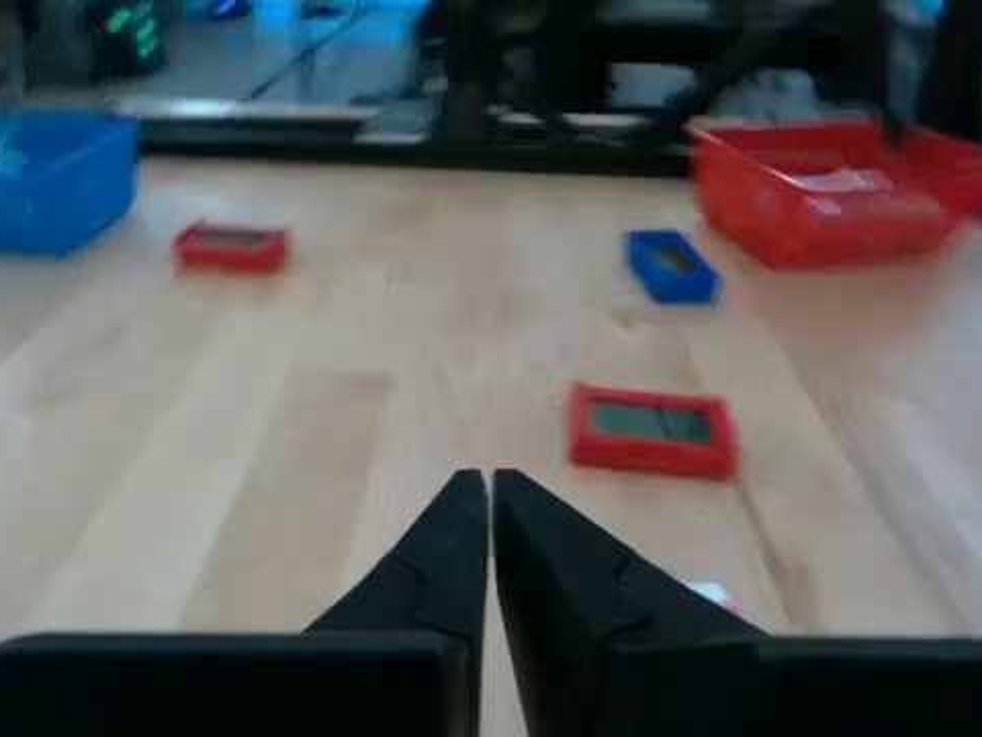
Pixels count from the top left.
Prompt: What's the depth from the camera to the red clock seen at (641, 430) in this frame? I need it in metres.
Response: Roughly 0.256 m

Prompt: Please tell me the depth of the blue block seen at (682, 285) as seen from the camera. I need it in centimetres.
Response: Roughly 35.5 cm

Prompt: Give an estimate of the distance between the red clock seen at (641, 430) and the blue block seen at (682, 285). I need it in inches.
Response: Roughly 5.2 in

